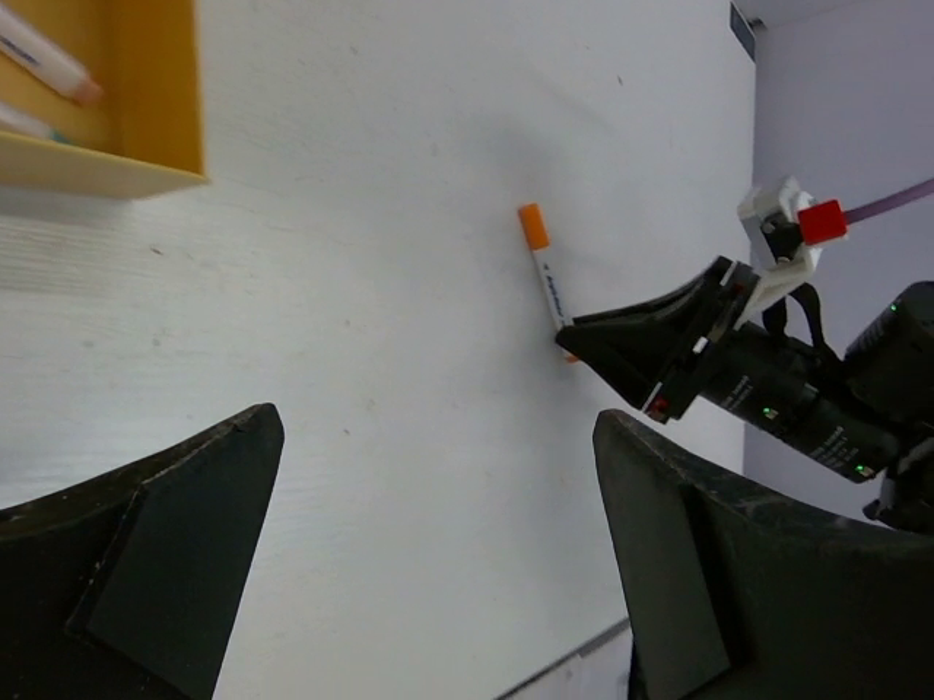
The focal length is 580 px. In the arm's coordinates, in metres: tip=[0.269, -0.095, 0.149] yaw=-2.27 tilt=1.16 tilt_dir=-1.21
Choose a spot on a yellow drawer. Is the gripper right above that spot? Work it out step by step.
Yellow drawer: pixel (137, 146)
Spot straight below the gripper: (208, 403)
Offset right in the picture ≈ -0.036 m
Offset up in the picture ≈ 0.094 m
Picture right, in the arm's axes = (cos(yaw), sin(yaw)) = (cos(-2.27), sin(-2.27)) = (-0.644, -0.765)
Picture up, in the arm's axes = (-sin(yaw), cos(yaw)) = (0.765, -0.644)
Move = offset right · picture right + offset up · picture up = -0.036 · (-0.644, -0.765) + 0.094 · (0.765, -0.644) = (0.095, -0.033) m
Goal = tip + move = (0.269, -0.095) + (0.095, -0.033) = (0.364, -0.128) m
Length of the move = √(0.095² + (-0.033)²) = 0.101 m
Lined up (within 0.02 m)? 0.101 ≥ 0.02, so no
